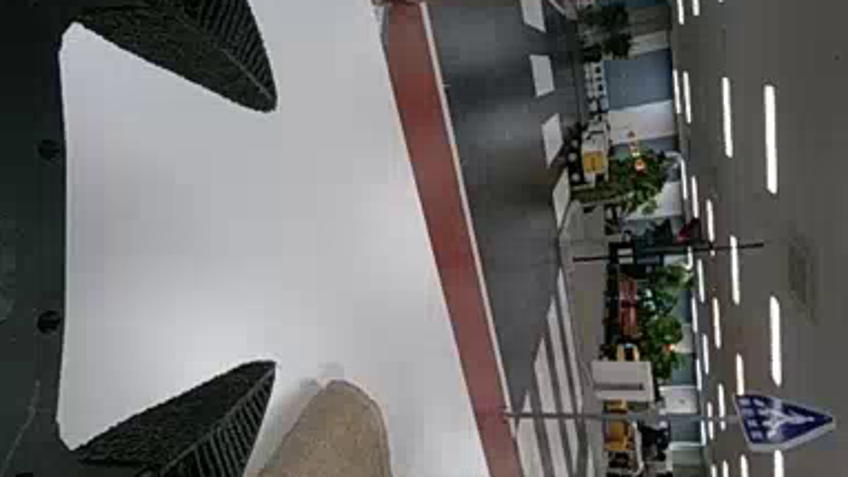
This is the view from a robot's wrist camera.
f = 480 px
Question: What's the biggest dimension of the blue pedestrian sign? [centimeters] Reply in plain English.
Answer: In the real world, the longest dimension of the blue pedestrian sign is about 52 centimeters.

